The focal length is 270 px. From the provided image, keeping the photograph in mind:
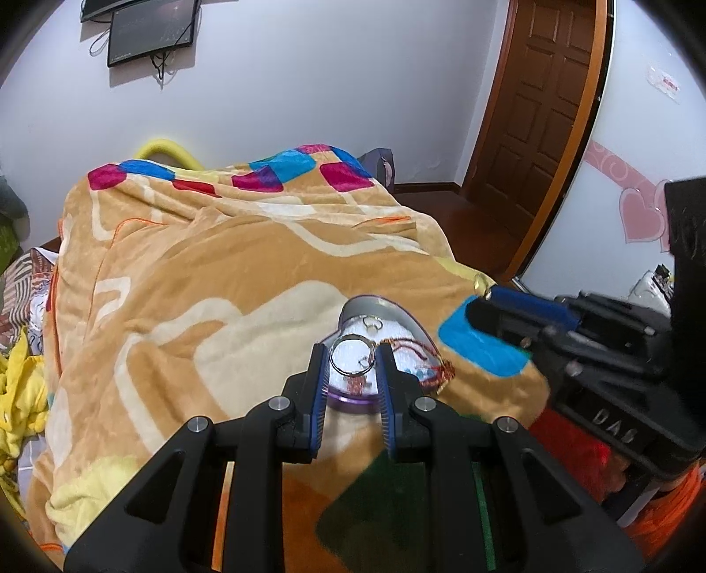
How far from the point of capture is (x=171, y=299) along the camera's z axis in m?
0.226

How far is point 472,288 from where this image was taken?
312 millimetres

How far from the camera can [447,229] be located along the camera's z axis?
5.269ft

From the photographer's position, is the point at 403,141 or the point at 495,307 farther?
the point at 403,141

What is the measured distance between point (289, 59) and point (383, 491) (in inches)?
57.19

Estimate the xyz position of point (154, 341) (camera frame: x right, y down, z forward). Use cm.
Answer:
(-18.2, 5.2, 19.5)

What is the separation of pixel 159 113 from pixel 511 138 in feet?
6.842

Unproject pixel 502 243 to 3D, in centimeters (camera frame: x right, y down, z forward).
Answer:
(99.2, -27.2, 160.2)

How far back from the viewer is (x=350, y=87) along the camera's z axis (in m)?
1.162

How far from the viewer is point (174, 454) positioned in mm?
51

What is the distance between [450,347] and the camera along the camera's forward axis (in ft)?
0.810

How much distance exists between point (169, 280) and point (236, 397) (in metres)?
0.147

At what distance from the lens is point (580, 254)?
0.824 m

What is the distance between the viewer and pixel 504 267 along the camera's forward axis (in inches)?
55.37

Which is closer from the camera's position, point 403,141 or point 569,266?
point 569,266

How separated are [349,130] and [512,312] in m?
1.519

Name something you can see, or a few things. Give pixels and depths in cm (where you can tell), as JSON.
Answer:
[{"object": "brown door", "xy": [530, 110], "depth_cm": 122.8}, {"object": "silver ring", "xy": [333, 358]}, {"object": "purple heart-shaped tin", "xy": [384, 309], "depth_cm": 24.3}, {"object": "patterned blanket", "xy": [230, 273], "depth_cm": 25.2}]

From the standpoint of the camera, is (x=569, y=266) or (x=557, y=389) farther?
(x=569, y=266)
